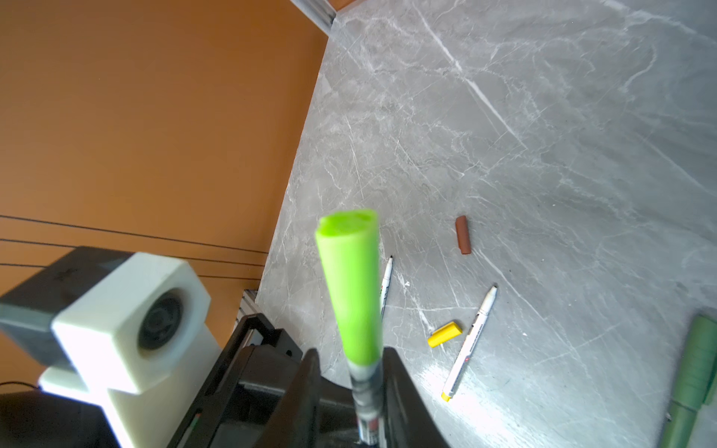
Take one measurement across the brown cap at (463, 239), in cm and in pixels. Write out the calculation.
Actual size ≈ 4.3 cm
Edge pixels: (460, 216), (465, 254)
Size in the image = √((465 - 460)² + (254 - 216)²) = 38 px
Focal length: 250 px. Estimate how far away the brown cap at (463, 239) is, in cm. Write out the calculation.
Depth = focal length × actual size / size in the image = 250 × 4.3 / 38 = 28.3 cm
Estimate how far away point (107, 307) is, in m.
0.07
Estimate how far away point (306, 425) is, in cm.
6.8
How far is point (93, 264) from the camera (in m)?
0.08
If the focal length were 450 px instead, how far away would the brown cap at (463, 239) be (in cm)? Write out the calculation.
Depth = focal length × actual size / size in the image = 450 × 4.3 / 38 = 50.9 cm
